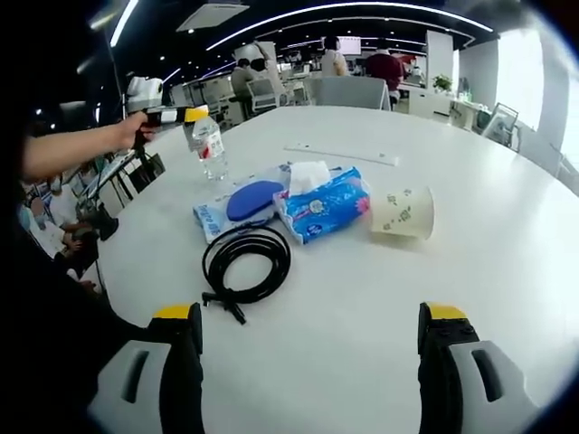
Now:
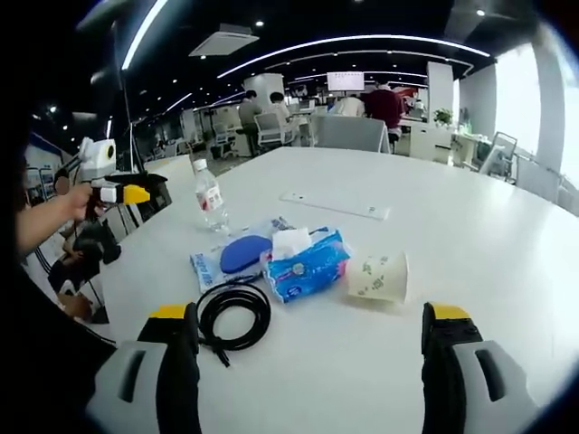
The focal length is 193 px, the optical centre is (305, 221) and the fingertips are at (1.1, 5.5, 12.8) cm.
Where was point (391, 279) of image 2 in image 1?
[418, 211]
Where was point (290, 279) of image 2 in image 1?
[308, 218]
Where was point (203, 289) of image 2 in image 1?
[209, 239]
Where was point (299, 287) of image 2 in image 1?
[319, 225]
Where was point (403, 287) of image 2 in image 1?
[431, 219]
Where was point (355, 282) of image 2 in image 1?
[380, 215]
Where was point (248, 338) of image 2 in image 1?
[265, 287]
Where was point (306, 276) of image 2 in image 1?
[324, 214]
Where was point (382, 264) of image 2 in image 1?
[406, 195]
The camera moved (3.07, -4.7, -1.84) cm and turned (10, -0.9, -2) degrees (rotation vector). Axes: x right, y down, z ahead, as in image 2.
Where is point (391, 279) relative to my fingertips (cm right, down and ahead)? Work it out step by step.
In image 1: (418, 211)
Lens distortion: too large to triangulate
Depth by eye ~ 22.3 cm
Right of the camera ~ 11.1 cm
Down from the camera ~ 7.5 cm
Offset = (right, down, depth) - fingertips = (11.1, 7.5, 22.3) - (1.1, 5.5, 12.8) = (10.0, 2.0, 9.5) cm
Is that point where the fingertips would close? no
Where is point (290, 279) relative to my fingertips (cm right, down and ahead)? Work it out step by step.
In image 1: (308, 218)
Lens distortion: too large to triangulate
Depth by eye ~ 28.0 cm
Right of the camera ~ -2.1 cm
Down from the camera ~ 8.8 cm
Offset = (right, down, depth) - fingertips = (-2.1, 8.8, 28.0) - (1.1, 5.5, 12.8) = (-3.2, 3.3, 15.2) cm
Is that point where the fingertips would close? no
